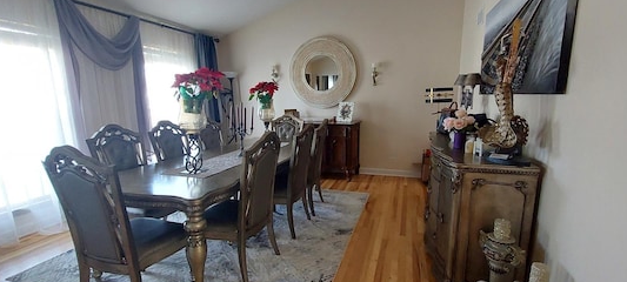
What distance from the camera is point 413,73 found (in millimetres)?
4186

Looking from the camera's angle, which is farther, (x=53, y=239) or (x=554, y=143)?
(x=53, y=239)

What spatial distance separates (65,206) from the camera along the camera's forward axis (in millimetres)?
1618

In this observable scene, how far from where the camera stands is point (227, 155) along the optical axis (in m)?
2.69

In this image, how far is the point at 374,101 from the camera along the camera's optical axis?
443 cm

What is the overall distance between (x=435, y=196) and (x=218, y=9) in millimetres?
3707

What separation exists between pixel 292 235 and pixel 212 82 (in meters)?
1.44

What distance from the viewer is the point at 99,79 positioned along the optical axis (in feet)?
11.0

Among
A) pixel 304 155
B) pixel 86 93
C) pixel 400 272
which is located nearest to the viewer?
pixel 400 272

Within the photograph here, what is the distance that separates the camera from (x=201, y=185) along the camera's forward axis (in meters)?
1.83

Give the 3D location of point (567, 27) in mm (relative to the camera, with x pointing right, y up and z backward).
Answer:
(1149, 512, -1321)

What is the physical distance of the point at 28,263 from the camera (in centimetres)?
233

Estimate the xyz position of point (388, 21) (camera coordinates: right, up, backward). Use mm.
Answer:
(1070, 1683, -4211)

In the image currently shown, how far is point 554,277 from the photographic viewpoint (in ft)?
4.53

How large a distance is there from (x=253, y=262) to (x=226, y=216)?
478mm

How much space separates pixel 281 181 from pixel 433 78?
268cm

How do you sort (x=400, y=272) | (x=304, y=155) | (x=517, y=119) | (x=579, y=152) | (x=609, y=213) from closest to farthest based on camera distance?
(x=609, y=213) < (x=579, y=152) < (x=517, y=119) < (x=400, y=272) < (x=304, y=155)

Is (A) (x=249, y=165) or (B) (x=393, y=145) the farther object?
(B) (x=393, y=145)

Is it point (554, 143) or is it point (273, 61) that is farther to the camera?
point (273, 61)

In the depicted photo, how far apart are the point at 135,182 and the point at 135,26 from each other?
2.59m

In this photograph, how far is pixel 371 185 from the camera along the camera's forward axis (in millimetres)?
4083

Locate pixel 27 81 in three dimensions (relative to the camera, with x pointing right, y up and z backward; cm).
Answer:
(-256, 53, -276)

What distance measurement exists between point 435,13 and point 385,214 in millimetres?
2796
